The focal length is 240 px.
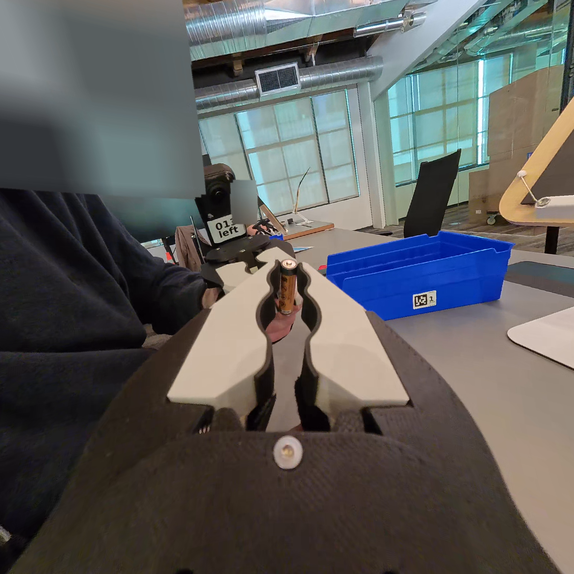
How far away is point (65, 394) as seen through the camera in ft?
0.641

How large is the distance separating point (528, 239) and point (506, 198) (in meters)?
3.266

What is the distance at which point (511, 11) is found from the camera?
3.374 metres

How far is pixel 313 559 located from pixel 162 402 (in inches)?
1.81

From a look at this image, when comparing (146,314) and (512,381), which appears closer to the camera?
(512,381)

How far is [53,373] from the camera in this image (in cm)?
19.2

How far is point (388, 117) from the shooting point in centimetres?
463.1

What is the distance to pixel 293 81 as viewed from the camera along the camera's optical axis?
3842 millimetres

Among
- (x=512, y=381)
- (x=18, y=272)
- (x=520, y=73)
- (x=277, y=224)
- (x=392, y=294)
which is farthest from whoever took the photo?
(x=520, y=73)

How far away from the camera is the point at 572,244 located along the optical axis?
7.323ft

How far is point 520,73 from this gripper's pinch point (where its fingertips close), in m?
6.677

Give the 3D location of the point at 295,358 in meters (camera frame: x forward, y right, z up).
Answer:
(0.409, 0.014, -0.122)

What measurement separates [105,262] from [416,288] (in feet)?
1.559

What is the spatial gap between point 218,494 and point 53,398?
22.7cm

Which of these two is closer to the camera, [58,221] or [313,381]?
[313,381]

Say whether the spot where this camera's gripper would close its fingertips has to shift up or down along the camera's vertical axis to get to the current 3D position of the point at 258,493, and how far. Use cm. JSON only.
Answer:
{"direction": "down", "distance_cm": 5.3}

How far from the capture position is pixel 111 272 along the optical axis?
0.315m

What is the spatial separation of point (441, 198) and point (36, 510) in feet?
4.640

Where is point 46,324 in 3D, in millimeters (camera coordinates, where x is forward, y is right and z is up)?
(206, -206, -32)

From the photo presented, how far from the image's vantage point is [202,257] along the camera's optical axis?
2006mm

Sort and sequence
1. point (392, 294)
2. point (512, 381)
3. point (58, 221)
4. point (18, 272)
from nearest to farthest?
1. point (18, 272)
2. point (58, 221)
3. point (512, 381)
4. point (392, 294)

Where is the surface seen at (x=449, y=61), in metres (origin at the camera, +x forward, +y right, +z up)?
(4.301, 2.896, 4.034)

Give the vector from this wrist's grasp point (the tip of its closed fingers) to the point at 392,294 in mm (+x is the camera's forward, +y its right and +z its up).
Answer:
(276, 186, -29)

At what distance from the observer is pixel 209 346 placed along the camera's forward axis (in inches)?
3.09

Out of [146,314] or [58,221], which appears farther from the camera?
[146,314]

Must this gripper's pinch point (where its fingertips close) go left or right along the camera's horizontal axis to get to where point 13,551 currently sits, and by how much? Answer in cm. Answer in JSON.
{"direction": "left", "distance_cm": 15.9}

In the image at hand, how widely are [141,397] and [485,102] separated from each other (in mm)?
6801
